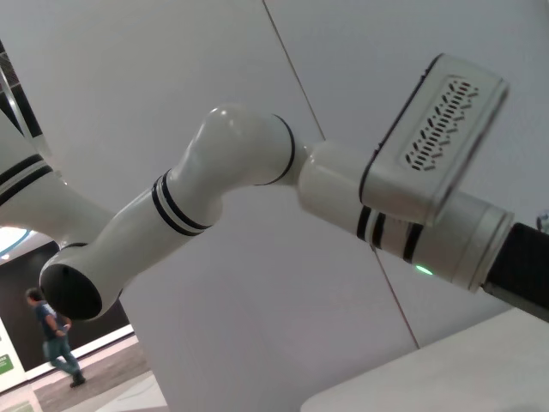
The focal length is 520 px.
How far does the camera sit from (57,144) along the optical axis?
2.777 ft

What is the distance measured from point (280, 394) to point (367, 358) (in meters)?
0.153

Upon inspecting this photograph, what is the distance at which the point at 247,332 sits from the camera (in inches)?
33.37

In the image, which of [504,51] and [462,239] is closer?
[462,239]

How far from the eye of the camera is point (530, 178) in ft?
2.647

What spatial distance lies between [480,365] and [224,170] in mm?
441

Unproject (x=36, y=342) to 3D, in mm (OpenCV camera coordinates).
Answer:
(-2394, 1323, 5154)

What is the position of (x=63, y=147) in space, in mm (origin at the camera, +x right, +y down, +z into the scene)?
(-350, -97, 846)

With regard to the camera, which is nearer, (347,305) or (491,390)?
(491,390)

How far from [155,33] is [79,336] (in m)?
5.332

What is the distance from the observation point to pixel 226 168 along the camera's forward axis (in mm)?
394

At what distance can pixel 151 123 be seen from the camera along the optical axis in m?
0.832

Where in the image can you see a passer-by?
(54, 337)

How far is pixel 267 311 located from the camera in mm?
842

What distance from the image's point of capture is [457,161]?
1.019ft

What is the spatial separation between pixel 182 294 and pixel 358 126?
0.394m

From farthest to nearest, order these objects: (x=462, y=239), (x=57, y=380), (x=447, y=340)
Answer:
1. (x=57, y=380)
2. (x=447, y=340)
3. (x=462, y=239)

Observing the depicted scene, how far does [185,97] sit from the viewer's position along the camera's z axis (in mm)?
825
